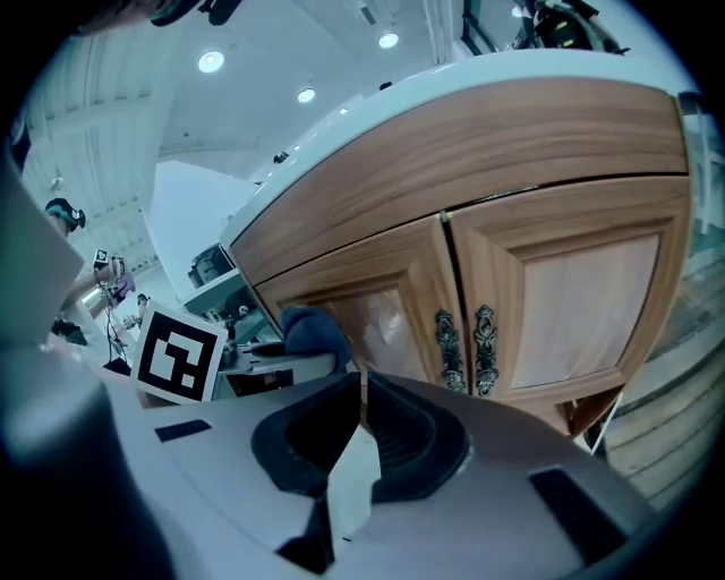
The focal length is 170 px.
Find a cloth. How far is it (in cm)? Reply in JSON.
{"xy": [315, 332], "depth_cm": 19.0}
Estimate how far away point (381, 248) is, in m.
0.136
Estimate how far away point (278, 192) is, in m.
0.145
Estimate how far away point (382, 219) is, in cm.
12.3
